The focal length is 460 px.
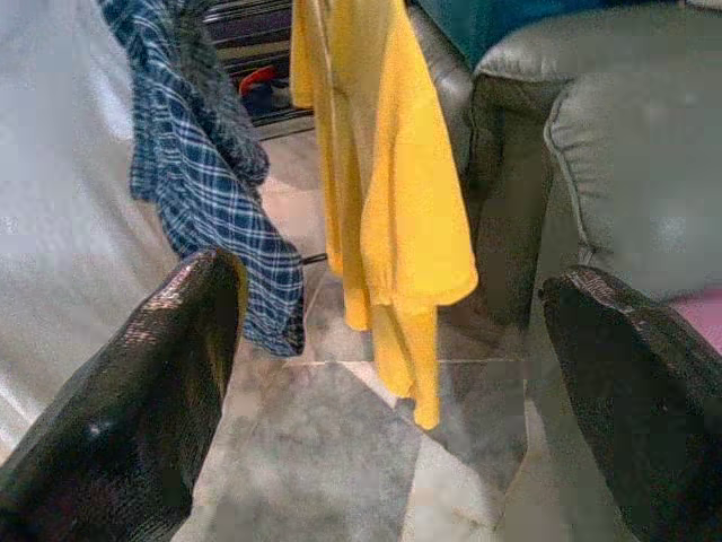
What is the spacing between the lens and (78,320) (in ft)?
1.679

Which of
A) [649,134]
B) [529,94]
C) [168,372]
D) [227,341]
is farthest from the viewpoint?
[529,94]

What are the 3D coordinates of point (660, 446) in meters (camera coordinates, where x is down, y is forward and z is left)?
(0.027, 0.067, -0.044)

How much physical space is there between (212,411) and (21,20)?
1.689ft

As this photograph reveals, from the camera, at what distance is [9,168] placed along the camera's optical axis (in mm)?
434

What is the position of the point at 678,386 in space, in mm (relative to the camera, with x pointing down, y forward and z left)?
(17, 63, -44)

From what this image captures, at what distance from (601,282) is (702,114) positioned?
1.309ft

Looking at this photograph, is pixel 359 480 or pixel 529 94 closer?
pixel 529 94

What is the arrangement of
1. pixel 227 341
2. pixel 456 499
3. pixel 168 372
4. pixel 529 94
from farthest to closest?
pixel 456 499 → pixel 529 94 → pixel 227 341 → pixel 168 372

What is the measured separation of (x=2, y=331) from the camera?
17.60 inches

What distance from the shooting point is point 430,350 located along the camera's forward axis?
0.514m

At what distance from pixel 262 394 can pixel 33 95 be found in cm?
60.9

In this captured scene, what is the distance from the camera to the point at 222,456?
2.609 feet

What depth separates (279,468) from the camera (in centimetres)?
76.9

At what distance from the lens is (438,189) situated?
12.93 inches

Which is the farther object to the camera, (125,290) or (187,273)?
(125,290)

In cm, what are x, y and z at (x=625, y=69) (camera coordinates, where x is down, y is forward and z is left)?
(-18.6, 43.7, -25.6)

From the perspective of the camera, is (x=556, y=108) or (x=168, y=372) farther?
(x=556, y=108)

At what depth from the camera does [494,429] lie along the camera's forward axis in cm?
76.6

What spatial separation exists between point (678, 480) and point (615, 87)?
0.454 meters

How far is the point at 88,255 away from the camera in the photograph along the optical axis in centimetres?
51.1

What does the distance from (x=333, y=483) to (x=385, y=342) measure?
0.898 feet
